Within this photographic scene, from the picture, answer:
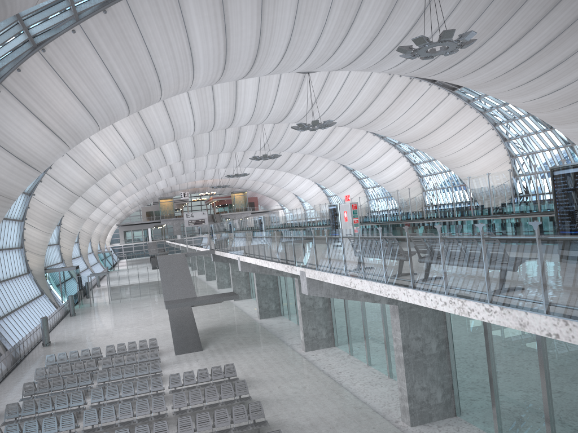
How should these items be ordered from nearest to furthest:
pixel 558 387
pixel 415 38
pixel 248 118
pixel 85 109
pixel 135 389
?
pixel 558 387, pixel 135 389, pixel 415 38, pixel 85 109, pixel 248 118

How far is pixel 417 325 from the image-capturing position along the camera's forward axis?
15.0 m

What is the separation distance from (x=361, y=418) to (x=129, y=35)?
793 inches

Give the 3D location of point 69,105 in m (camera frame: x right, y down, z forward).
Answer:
(-11.28, -5.71, 25.75)

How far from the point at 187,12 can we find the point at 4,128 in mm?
10481

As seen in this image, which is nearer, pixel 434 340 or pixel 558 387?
pixel 558 387

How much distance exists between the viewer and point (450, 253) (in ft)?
23.9

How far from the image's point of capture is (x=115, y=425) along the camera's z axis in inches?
630

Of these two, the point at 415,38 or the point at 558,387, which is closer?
the point at 558,387

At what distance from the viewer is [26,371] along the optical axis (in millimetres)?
25810

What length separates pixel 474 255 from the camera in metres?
6.73

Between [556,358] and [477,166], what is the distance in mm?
48124

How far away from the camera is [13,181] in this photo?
1058 inches

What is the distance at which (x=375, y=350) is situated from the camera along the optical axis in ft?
67.1

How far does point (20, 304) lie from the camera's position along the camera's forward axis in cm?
3637

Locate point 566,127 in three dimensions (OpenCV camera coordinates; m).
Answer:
(22.96, -7.40, 41.43)

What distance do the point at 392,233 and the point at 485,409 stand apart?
7.97 meters

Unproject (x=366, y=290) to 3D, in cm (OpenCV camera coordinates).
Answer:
(159, 152, 1023)

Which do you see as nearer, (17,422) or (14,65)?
(17,422)

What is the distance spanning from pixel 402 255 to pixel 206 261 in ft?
183

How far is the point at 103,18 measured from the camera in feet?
75.3

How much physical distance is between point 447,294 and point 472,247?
3.28 ft

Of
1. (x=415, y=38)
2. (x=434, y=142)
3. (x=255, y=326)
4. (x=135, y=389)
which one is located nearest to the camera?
(x=135, y=389)
